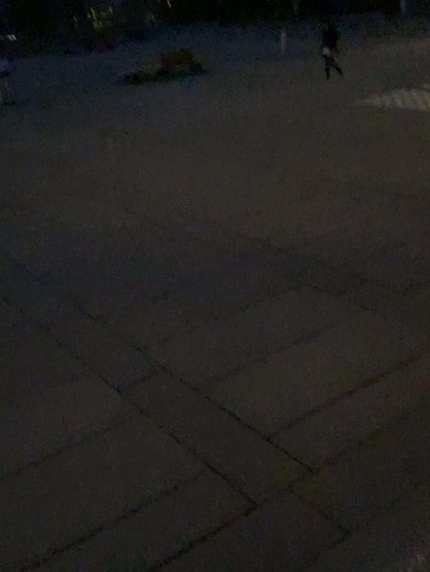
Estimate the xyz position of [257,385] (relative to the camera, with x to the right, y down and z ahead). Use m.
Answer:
(0.28, 0.67, 4.53)

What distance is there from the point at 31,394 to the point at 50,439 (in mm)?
585

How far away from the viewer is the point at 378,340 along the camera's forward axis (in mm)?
4891

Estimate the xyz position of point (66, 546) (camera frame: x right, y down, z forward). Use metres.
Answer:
(-0.73, 1.29, 3.32)

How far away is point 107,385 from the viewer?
468 cm

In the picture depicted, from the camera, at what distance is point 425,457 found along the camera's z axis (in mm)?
3697

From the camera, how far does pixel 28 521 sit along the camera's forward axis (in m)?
3.51

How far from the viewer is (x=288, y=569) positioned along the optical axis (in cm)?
306

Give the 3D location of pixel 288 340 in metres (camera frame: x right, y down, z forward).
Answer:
(0.54, 0.40, 4.93)

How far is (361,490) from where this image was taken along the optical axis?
11.6 feet

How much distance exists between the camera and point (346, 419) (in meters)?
4.09

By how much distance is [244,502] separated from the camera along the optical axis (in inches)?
139

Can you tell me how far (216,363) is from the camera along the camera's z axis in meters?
4.77
